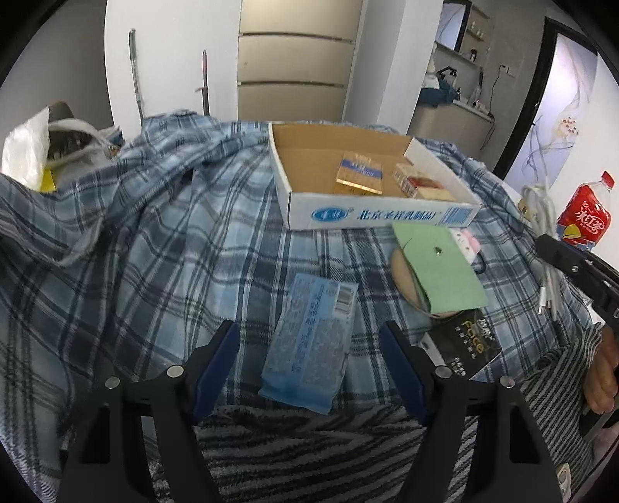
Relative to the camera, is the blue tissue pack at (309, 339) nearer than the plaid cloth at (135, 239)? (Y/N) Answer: Y
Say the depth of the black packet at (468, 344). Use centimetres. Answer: 13.5
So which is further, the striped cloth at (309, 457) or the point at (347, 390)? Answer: point at (347, 390)
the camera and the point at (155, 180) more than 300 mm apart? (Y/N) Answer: N
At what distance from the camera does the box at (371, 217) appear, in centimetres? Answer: 21.3
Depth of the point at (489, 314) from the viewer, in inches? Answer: 7.1
